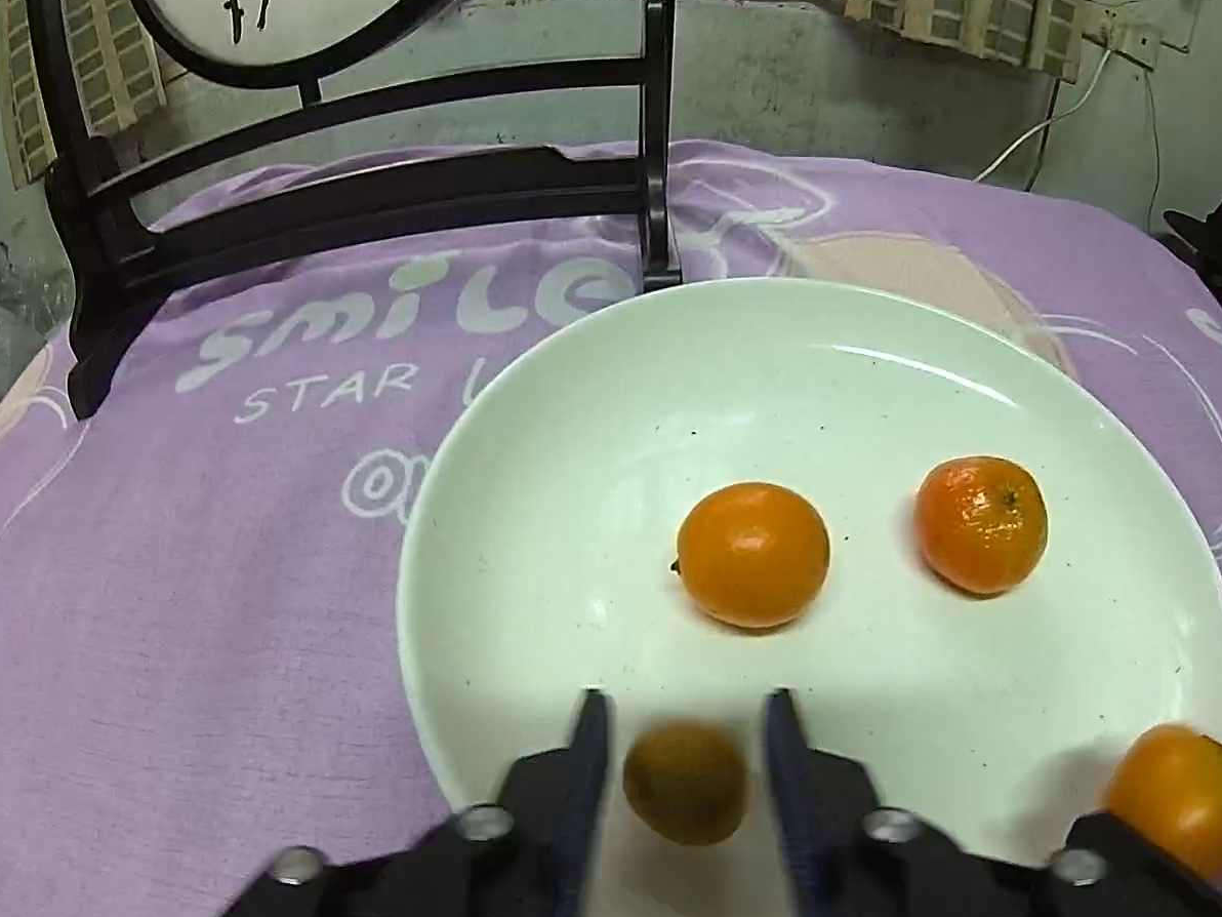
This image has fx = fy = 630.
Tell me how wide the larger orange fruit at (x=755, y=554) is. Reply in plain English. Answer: It measures about 1.5 inches.
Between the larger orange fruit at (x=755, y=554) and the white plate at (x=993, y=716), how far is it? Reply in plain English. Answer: Around 3.3 inches, point to point.
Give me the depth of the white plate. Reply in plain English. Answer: Looks like 6.2 inches.
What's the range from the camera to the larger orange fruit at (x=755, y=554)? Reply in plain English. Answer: Around 5.9 inches.
